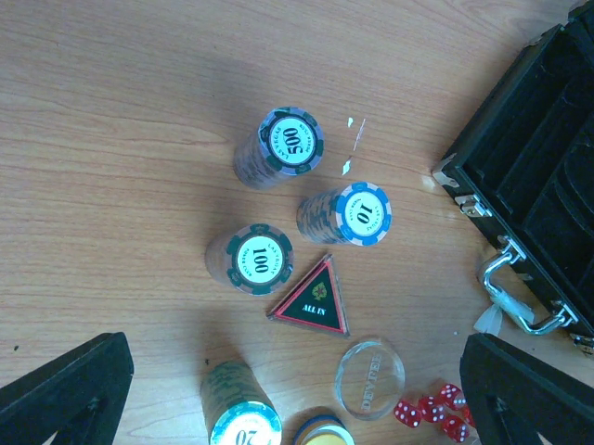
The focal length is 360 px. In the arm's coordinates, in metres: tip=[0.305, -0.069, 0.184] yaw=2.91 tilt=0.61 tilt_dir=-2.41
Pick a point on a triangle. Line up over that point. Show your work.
Triangle: pixel (312, 306)
Spot straight below the gripper: (205, 285)
Error right in the image ~ 0.081 m
Error up in the image ~ -0.019 m
Image right, in the arm's axes = (cos(yaw), sin(yaw)) = (cos(2.91), sin(2.91)) = (-0.973, 0.230)
Image up, in the arm's axes = (-sin(yaw), cos(yaw)) = (-0.230, -0.973)
Move = error right * image right + error up * image up = 0.081 * (-0.973, 0.230) + (-0.019) * (-0.230, -0.973) = (-0.074, 0.037) m
New position = tip + move = (0.305, -0.069) + (-0.074, 0.037) = (0.231, -0.032) m
Length of the move = sqrt((-0.074)**2 + 0.037**2) = 0.083 m
Already lined up (within 0.02 m)? 0.083 >= 0.02, so no
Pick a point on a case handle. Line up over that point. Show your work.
Case handle: pixel (561, 317)
Spot straight below the gripper: (205, 285)
Error right in the image ~ 0.335 m
Error up in the image ~ -0.041 m
Image right, in the arm's axes = (cos(yaw), sin(yaw)) = (cos(2.91), sin(2.91)) = (-0.973, 0.230)
Image up, in the arm's axes = (-sin(yaw), cos(yaw)) = (-0.230, -0.973)
Move = error right * image right + error up * image up = 0.335 * (-0.973, 0.230) + (-0.041) * (-0.230, -0.973) = (-0.317, 0.117) m
New position = tip + move = (0.305, -0.069) + (-0.317, 0.117) = (-0.012, 0.048) m
Length of the move = sqrt((-0.317)**2 + 0.117**2) = 0.338 m
Already lined up (within 0.02 m)? 0.338 >= 0.02, so no
